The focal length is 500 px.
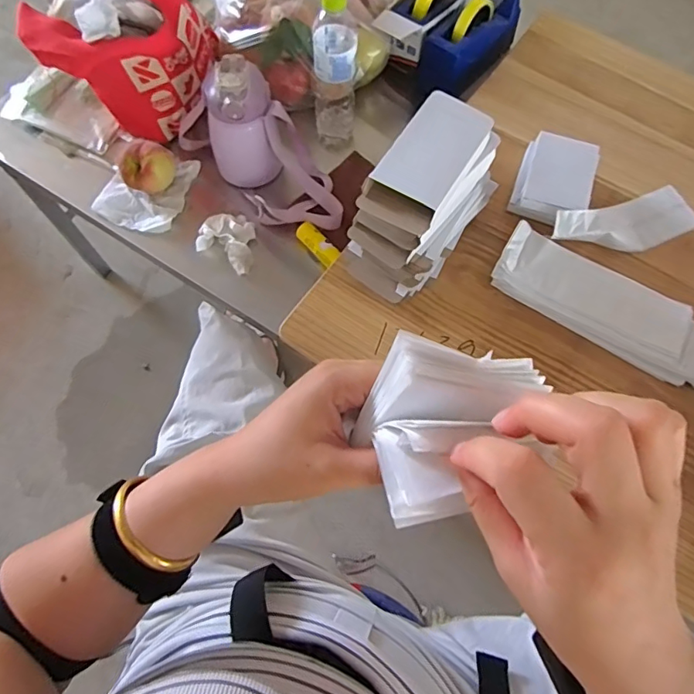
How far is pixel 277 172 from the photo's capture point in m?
0.826

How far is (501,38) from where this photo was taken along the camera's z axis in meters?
0.880

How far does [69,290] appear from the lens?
1300 millimetres

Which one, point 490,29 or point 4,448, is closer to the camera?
point 490,29

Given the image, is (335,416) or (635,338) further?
(635,338)

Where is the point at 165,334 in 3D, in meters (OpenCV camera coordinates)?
(-0.446, -0.031, 1.241)

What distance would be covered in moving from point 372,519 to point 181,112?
85.3cm

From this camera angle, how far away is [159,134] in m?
0.831

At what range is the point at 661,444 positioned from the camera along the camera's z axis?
0.610ft

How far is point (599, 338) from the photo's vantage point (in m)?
0.658

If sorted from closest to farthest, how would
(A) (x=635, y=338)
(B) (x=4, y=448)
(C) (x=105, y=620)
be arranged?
(C) (x=105, y=620)
(A) (x=635, y=338)
(B) (x=4, y=448)

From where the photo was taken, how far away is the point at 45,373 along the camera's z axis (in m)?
1.227

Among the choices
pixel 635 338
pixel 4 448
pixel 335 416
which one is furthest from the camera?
pixel 4 448

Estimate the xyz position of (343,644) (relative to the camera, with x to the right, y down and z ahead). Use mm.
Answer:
(-3, 242, 411)

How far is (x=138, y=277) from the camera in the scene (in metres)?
1.355

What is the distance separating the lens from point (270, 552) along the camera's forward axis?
0.515m

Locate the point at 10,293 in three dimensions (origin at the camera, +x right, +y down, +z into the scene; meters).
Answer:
(-0.880, -0.140, 1.319)

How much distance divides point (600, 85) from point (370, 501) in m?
0.872

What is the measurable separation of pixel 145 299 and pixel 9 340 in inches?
13.87

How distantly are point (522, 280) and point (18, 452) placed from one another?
3.819ft

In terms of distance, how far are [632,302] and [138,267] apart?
1.170 meters

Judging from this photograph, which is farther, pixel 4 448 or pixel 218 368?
pixel 4 448

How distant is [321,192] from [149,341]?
0.684 metres
